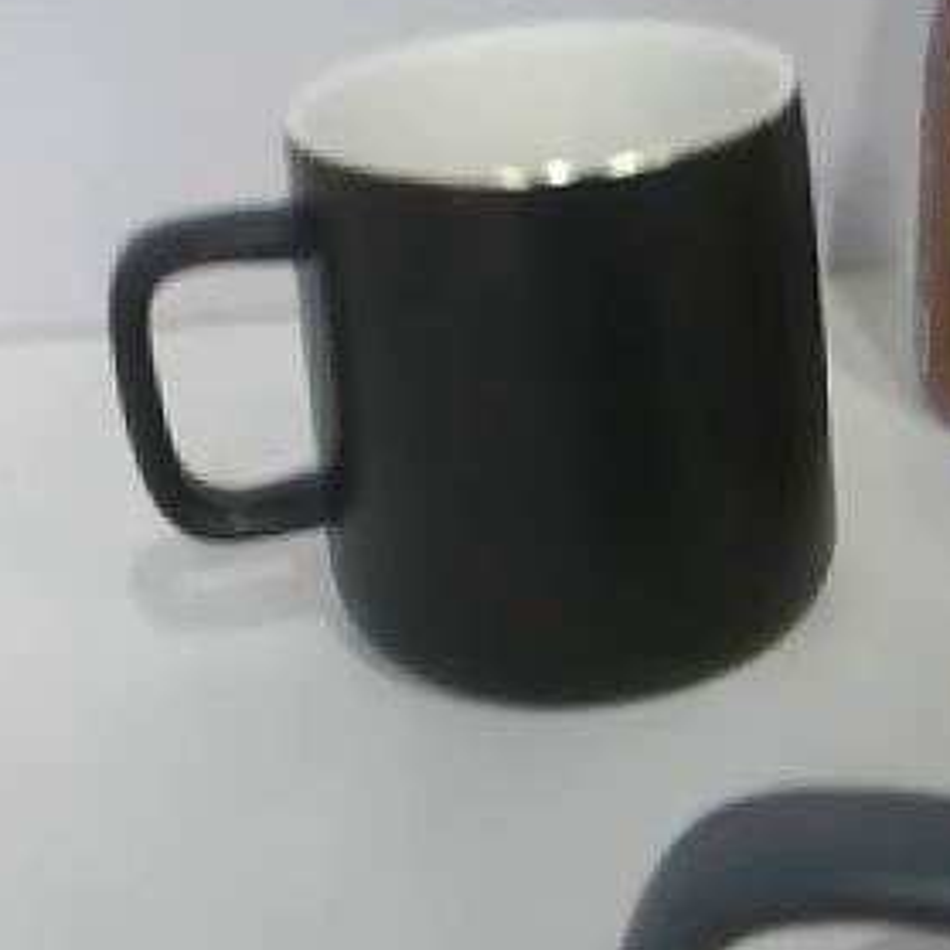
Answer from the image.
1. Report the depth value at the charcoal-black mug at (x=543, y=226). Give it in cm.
23.0 centimeters
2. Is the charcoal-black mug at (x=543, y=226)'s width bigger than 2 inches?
yes
